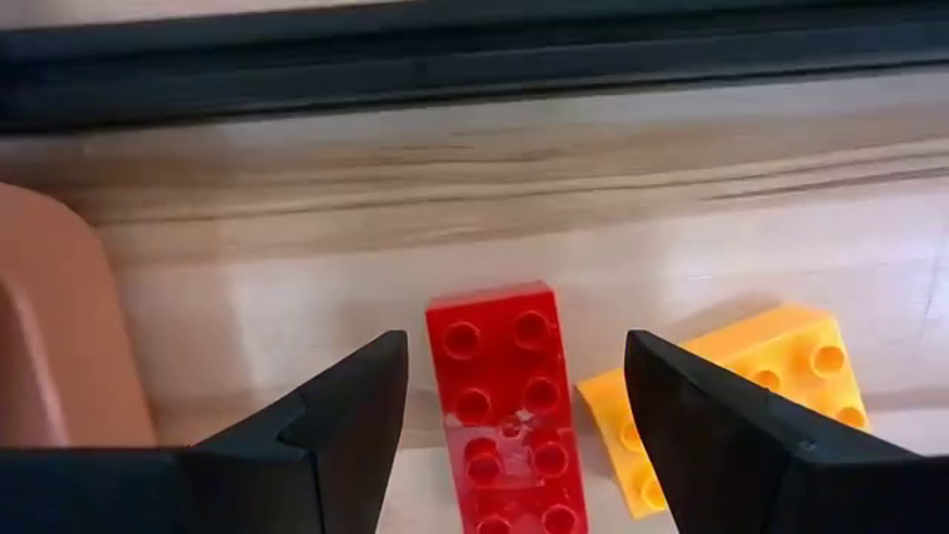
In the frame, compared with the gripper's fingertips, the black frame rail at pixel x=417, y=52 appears higher.
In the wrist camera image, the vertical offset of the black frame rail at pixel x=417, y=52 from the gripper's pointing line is 6.6 cm up.
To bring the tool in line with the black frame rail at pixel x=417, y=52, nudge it left.
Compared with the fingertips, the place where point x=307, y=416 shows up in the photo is lower.
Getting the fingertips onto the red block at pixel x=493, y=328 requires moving 0.7 cm left, 0.5 cm up and 0.4 cm forward.
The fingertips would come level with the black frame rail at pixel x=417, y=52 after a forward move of 3.6 cm.
